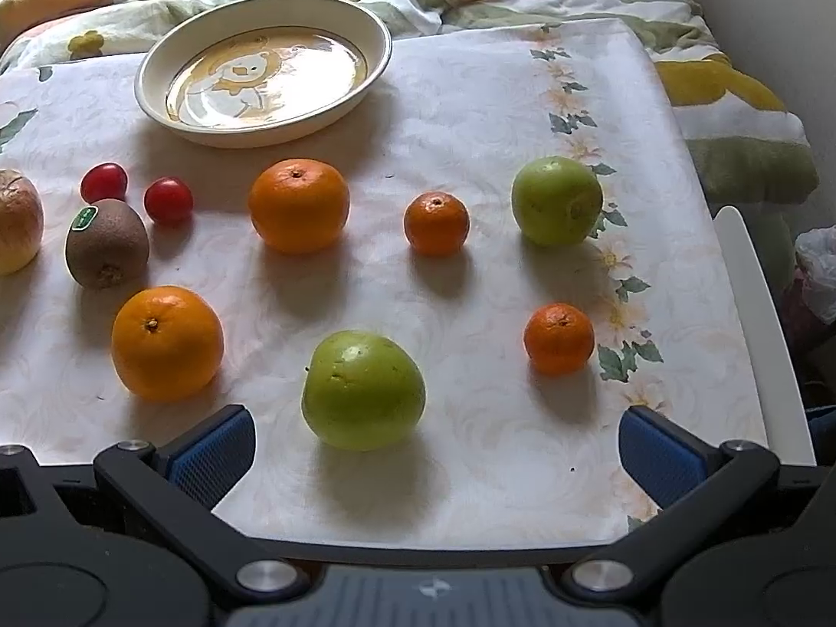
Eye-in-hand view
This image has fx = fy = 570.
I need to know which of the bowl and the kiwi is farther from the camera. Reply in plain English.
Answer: The bowl, I'd say.
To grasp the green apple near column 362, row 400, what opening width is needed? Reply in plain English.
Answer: My estimate is 5.1 cm.
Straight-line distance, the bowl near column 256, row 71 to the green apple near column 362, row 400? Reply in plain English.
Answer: Straight line: 30.9 cm.
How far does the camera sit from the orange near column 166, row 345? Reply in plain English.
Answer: 23.8 cm, roughly.
